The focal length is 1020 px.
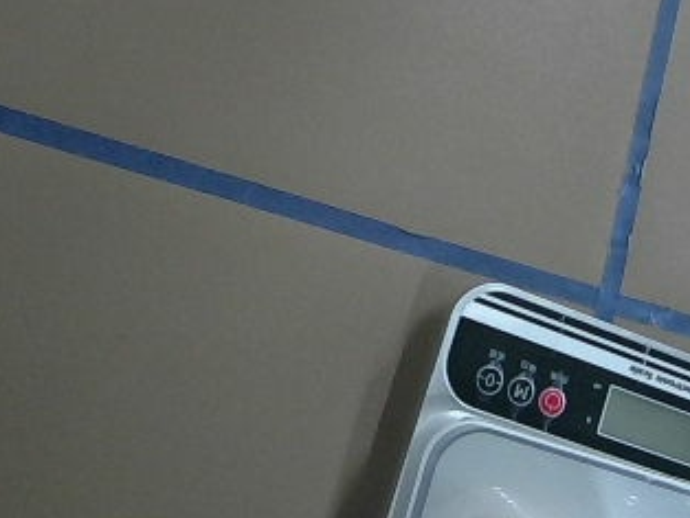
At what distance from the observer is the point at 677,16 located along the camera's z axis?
463mm

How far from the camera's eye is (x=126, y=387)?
0.399 meters

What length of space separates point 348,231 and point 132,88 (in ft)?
0.338

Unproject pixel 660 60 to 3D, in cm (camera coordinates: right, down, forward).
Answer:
(14.4, -9.1, 46.0)

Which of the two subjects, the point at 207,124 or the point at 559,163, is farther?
the point at 559,163

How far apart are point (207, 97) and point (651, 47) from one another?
0.669 ft

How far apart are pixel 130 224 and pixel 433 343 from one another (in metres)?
0.134

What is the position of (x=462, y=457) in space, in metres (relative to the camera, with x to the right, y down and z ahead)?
(0.046, 0.077, 0.400)

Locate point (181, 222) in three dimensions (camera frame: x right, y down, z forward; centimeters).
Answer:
(-6.4, -1.4, 40.5)

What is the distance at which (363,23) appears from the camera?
425 millimetres

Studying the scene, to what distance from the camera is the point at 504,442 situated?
15.90 inches

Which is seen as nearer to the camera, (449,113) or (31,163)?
(31,163)

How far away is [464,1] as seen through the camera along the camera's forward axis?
436 millimetres

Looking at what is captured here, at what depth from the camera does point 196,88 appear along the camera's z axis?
1.336 ft

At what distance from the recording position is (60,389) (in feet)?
1.288

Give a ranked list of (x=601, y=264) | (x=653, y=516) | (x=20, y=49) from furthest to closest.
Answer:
1. (x=601, y=264)
2. (x=653, y=516)
3. (x=20, y=49)

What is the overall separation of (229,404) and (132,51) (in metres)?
0.144

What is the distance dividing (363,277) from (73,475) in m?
0.136

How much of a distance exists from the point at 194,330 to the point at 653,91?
0.232 meters

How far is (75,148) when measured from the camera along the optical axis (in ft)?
1.296

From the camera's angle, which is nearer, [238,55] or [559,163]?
[238,55]

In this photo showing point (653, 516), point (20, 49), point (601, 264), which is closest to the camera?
point (20, 49)

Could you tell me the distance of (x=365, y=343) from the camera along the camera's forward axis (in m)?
0.423
